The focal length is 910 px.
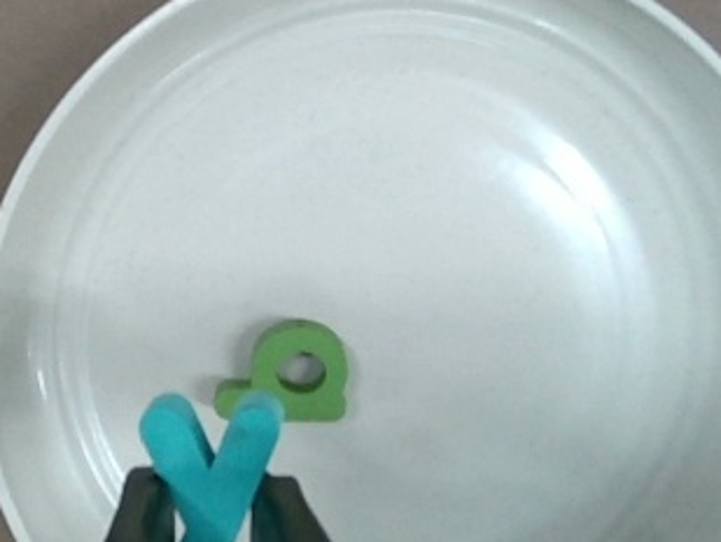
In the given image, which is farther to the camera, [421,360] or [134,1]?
[421,360]

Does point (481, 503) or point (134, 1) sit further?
point (481, 503)

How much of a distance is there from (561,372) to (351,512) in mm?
65

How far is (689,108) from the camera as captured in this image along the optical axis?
214mm

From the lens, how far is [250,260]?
22.4 centimetres

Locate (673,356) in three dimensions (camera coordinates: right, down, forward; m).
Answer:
(0.079, 0.021, 0.238)

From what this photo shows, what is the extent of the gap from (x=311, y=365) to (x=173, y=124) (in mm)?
70

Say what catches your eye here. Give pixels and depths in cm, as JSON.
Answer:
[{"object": "beige plate", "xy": [540, 218], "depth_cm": 23.0}, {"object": "green looped letter", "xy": [290, 374], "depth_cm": 23.1}]

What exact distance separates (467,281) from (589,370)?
0.130ft

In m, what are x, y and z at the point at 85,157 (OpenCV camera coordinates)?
(-0.063, -0.026, 0.202)

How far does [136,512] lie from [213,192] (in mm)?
95

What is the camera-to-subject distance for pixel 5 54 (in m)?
0.212

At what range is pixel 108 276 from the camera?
218 millimetres

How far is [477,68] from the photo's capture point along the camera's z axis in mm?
216

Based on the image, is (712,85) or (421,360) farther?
(421,360)

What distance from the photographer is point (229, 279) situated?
22.4 cm

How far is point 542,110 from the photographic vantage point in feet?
0.727

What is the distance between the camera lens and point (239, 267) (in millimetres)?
224
